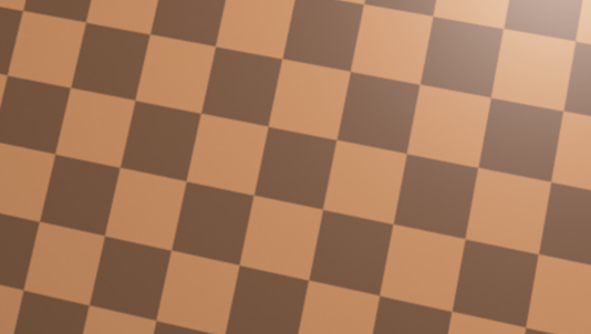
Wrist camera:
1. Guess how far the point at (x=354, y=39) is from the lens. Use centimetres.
about 36.7 centimetres
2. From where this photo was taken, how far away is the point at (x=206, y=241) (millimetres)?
about 371 millimetres
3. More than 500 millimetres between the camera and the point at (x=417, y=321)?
no
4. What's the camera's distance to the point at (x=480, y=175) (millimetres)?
about 358 millimetres
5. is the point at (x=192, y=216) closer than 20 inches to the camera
yes
